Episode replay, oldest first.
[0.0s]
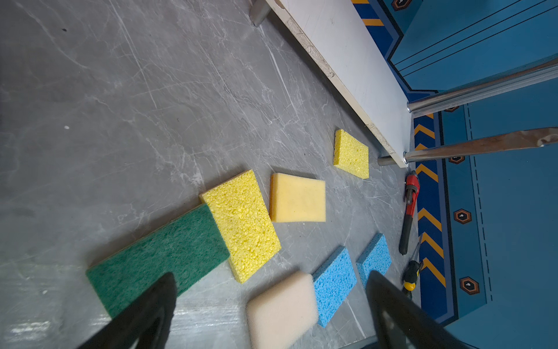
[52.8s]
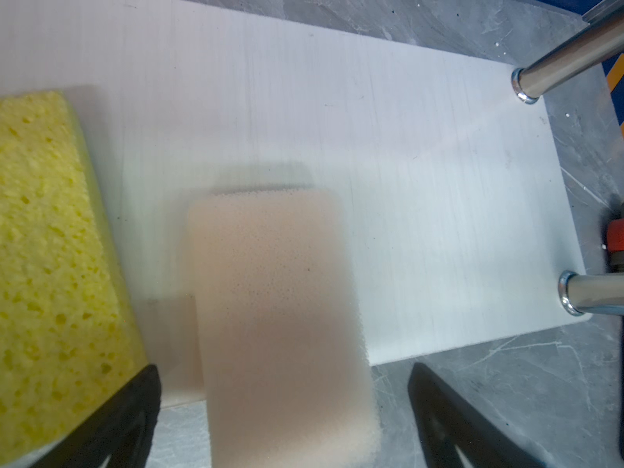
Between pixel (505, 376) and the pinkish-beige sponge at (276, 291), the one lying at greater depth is pixel (505, 376).
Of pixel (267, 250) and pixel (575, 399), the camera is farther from pixel (575, 399).
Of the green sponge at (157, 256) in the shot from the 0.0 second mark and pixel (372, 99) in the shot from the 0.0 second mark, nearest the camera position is the green sponge at (157, 256) in the shot from the 0.0 second mark.
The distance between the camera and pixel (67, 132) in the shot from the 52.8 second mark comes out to 0.095 metres.
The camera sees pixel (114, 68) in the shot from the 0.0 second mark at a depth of 0.205 metres.
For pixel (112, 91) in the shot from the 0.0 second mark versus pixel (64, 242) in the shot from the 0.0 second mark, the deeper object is pixel (112, 91) in the shot from the 0.0 second mark.
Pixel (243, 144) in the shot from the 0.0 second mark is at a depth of 0.289 metres.
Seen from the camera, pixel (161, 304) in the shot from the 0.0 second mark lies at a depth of 0.079 metres.
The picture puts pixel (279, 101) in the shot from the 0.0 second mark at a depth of 0.342 metres.
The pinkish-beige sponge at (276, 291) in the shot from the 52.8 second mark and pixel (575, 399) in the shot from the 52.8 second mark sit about 0.355 metres from each other.
